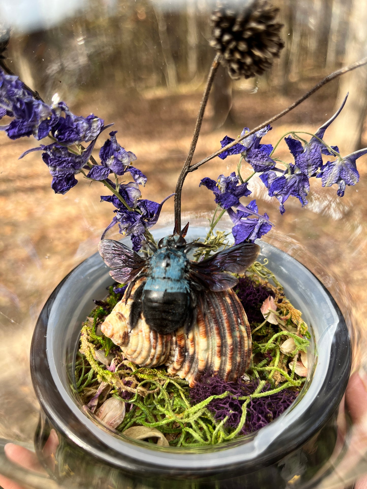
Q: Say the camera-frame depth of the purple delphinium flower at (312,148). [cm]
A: 13.0 cm.
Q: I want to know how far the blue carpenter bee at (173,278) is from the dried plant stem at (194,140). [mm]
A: 45 mm.
